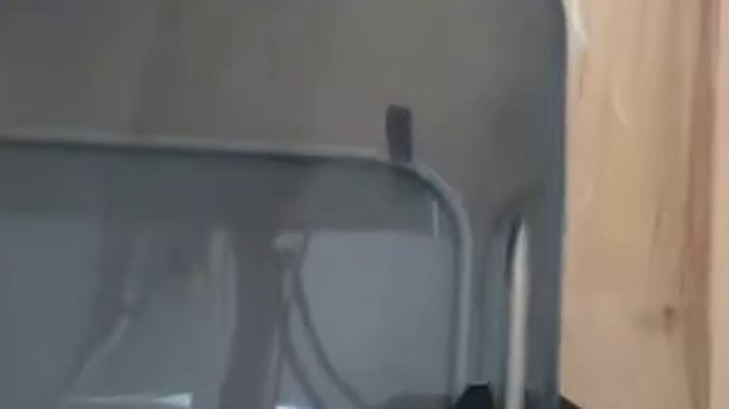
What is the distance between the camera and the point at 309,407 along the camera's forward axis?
15.7 cm

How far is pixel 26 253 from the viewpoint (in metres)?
0.174

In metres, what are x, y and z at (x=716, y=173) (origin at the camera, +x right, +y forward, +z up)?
(0.084, 0.170, 0.008)

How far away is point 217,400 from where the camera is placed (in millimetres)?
159

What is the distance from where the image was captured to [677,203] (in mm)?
169

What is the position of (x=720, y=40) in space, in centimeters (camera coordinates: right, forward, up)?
(8.9, 18.1, 4.1)

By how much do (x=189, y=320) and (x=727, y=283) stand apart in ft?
0.398

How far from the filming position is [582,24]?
186mm

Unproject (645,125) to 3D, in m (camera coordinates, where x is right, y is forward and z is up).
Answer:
(0.068, 0.176, 0.019)

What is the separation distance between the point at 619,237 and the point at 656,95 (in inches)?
1.49

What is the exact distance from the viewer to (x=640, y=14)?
0.185 meters

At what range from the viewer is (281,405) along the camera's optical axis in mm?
158

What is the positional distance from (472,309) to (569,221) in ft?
0.104

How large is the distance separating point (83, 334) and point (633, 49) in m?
0.145

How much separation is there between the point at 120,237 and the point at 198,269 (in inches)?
0.77

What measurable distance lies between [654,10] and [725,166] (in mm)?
44

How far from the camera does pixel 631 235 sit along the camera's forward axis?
167mm

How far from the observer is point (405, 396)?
15.6 cm
